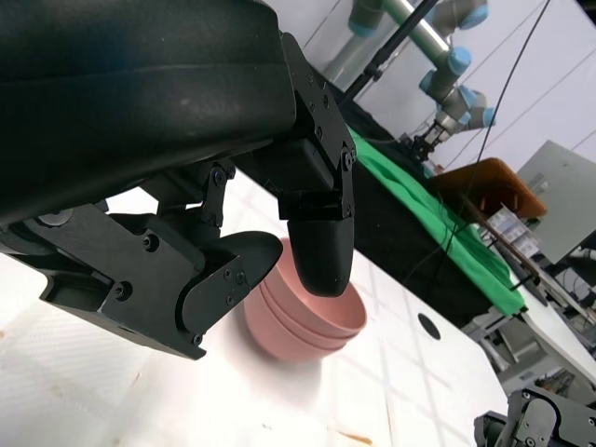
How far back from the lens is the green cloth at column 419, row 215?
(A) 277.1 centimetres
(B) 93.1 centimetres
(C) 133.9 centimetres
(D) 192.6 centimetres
B

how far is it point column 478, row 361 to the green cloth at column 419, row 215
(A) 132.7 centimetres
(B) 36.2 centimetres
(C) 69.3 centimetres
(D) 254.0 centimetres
B

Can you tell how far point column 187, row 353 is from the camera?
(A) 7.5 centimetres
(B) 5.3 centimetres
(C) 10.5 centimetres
C

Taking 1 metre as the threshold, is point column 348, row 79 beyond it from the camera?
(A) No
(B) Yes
B

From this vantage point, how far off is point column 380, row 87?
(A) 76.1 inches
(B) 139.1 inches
A

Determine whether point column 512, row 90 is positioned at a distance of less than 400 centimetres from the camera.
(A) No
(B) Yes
B

